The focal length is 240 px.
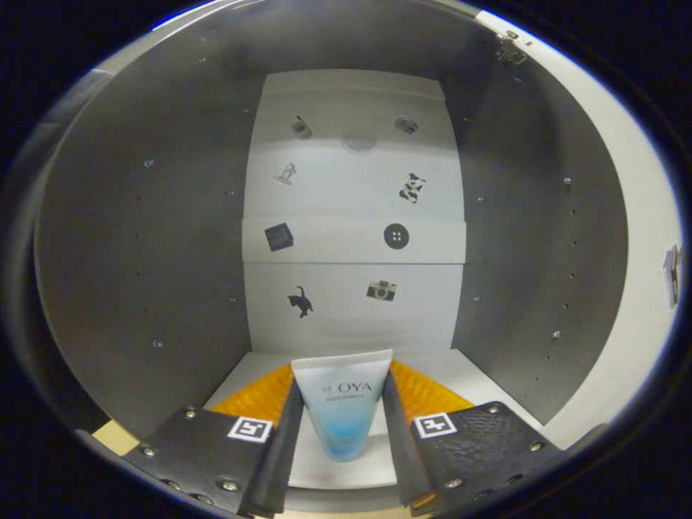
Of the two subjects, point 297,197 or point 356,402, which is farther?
point 297,197

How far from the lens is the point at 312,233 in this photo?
1.126 feet

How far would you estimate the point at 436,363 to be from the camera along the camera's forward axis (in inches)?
12.19

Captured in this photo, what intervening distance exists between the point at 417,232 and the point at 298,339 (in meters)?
0.266

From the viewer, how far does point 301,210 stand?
34.2cm

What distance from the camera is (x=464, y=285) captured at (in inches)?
13.66

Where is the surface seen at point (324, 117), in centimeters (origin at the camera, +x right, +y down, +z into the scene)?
(-3.6, -28.3, 33.7)

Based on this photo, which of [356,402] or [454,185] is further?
[454,185]

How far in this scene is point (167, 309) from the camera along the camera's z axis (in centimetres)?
16.6

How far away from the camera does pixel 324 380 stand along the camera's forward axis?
111 mm

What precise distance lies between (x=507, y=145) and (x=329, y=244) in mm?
300

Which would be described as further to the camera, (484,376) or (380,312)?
(380,312)

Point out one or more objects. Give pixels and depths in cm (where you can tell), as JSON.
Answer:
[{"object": "white cabinet floor", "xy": [453, 367], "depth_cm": 28.7}, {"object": "ledge", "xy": [352, 241], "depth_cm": 34.5}, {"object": "door handle", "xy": [670, 274]}, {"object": "metal hinge", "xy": [511, 47]}, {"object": "cat", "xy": [300, 300], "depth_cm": 34.6}, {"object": "button", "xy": [396, 236], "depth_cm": 34.6}]

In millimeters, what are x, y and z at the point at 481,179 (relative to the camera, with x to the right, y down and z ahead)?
(200, -139, 292)

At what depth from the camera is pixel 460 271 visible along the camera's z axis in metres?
0.353

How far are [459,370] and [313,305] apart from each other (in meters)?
0.248

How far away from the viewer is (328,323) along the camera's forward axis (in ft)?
1.146

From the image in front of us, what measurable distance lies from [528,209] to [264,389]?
300mm
